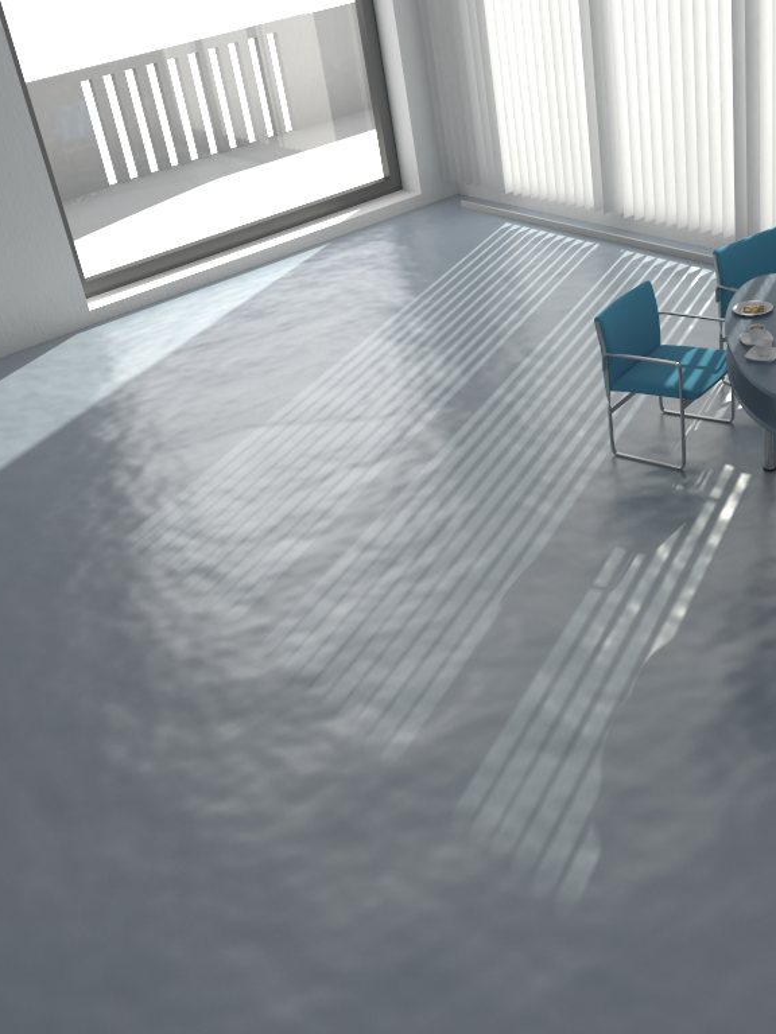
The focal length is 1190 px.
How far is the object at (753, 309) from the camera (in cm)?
480.0
